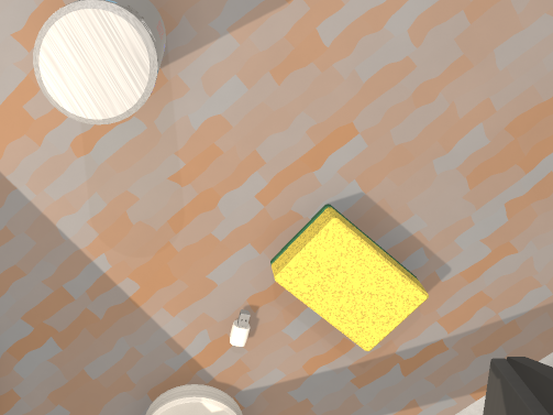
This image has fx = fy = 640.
Is the can at (100, 55) more in the foreground than the plug at (240, 329)? (Y/N)
=> Y.
Estimate depth: the sponge at (347, 279). A rough figure will do.
=> 50 cm.
From the camera's point of view, is point (241, 391) or point (66, 137) farther away?
=> Point (241, 391).
Report the depth value at point (456, 127). A rough figure will do.
=> 49 cm.
What's the spatial distance between the can at (100, 55) and the plug at (240, 329)? A rough figure will do.
=> 28 cm.
Under 40 cm from the camera, point (355, 338)? (Y/N)
=> N.
Please tell me the depth of point (227, 321) as seen from the camera. A rough figure will do.
=> 53 cm.
